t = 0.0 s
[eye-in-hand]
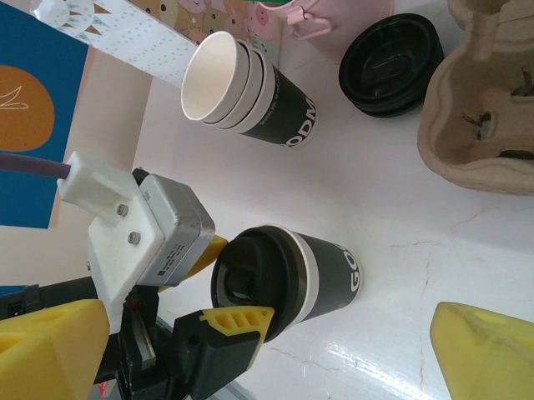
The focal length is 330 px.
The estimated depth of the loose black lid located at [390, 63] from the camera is 30.9 cm.
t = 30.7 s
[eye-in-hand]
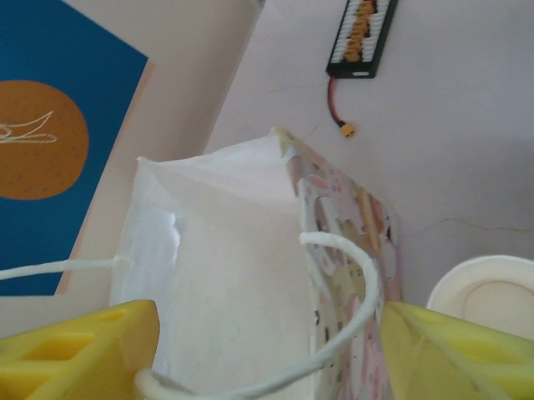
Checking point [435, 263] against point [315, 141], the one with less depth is point [435, 263].
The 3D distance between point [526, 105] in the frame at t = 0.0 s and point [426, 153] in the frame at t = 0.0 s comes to 7.8 cm.
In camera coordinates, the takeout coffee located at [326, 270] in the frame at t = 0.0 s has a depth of 26.0 cm.
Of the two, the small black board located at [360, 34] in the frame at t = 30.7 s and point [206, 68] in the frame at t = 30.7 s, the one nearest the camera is the small black board located at [360, 34] in the frame at t = 30.7 s.
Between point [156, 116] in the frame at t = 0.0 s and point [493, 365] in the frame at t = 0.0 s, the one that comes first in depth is point [493, 365] in the frame at t = 0.0 s.
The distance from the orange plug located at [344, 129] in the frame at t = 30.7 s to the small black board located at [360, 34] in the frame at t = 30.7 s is 13.2 cm.
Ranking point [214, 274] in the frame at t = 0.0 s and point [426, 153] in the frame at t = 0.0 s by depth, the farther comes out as point [214, 274] in the frame at t = 0.0 s.
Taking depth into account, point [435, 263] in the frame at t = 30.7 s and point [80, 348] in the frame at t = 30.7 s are 35.2 cm apart.
